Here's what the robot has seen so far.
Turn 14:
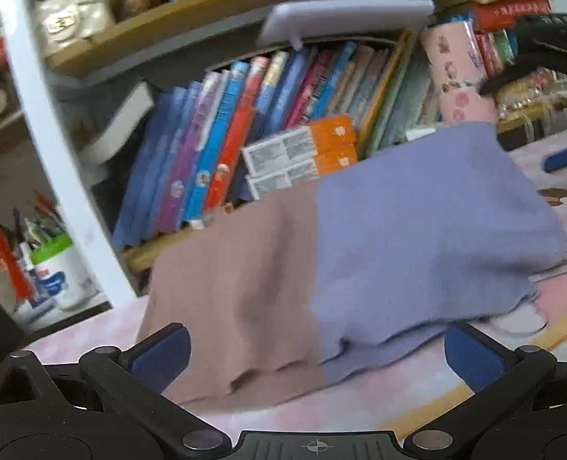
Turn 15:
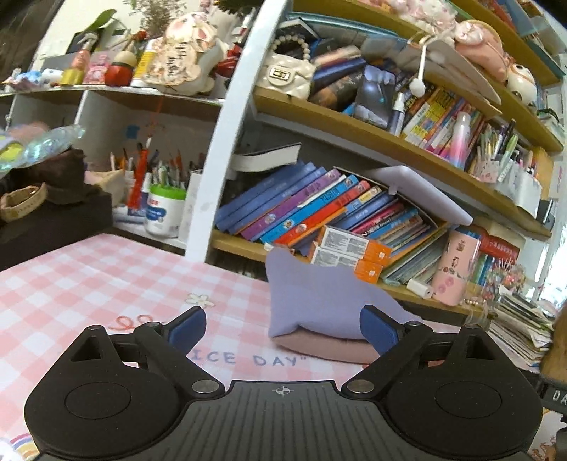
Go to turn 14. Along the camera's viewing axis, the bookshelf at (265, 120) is 52.1 cm out.
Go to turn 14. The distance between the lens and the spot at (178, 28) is 47.4 cm.
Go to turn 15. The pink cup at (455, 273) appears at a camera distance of 48.1 cm.
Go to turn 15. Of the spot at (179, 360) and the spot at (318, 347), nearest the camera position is the spot at (179, 360).
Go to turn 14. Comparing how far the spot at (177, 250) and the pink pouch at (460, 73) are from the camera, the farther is the pink pouch at (460, 73).
